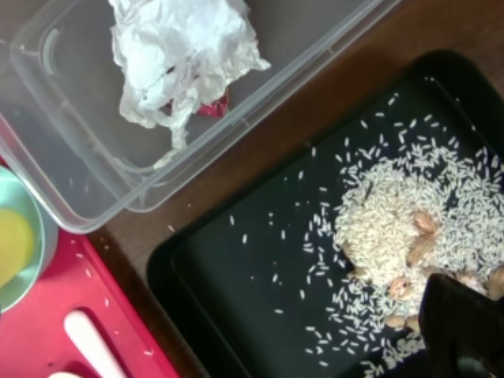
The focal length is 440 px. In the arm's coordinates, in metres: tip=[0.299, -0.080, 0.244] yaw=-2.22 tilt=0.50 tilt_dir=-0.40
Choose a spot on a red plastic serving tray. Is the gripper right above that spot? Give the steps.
Red plastic serving tray: pixel (36, 351)
Spot straight below the gripper: (252, 192)
Offset right in the image ~ -0.182 m
Offset up in the image ~ -0.138 m
Image right, in the arm's axes = (cos(yaw), sin(yaw)) = (cos(-2.22), sin(-2.22)) = (-0.605, -0.797)
Image up, in the arm's axes = (-sin(yaw), cos(yaw)) = (0.797, -0.605)
Move = offset right * image right + offset up * image up = -0.182 * (-0.605, -0.797) + (-0.138) * (0.797, -0.605) = (0.000, 0.229) m
Goal = tip + move = (0.299, -0.080) + (0.000, 0.229) = (0.299, 0.149) m
Length of the move = sqrt(0.000**2 + 0.229**2) = 0.229 m
Lined up (within 0.02 m)? 0.229 >= 0.02, so no
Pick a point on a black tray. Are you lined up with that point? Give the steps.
Black tray: pixel (217, 291)
Spot straight below the gripper: (252, 192)
Offset right in the image ~ -0.028 m
Offset up in the image ~ -0.079 m
Image right, in the arm's axes = (cos(yaw), sin(yaw)) = (cos(-2.22), sin(-2.22)) = (-0.605, -0.797)
Image up, in the arm's axes = (-sin(yaw), cos(yaw)) = (0.797, -0.605)
Move = offset right * image right + offset up * image up = -0.028 * (-0.605, -0.797) + (-0.079) * (0.797, -0.605) = (-0.046, 0.070) m
Goal = tip + move = (0.299, -0.080) + (-0.046, 0.070) = (0.253, -0.010) m
Length of the move = sqrt((-0.046)**2 + 0.070**2) = 0.084 m
Lined up (within 0.02 m)? 0.084 >= 0.02, so no
